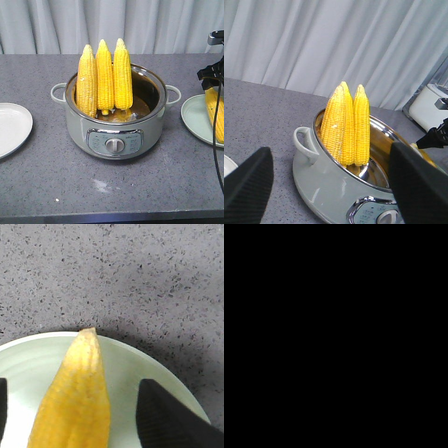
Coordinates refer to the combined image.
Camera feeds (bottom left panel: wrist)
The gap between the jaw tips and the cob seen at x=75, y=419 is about 3 cm.
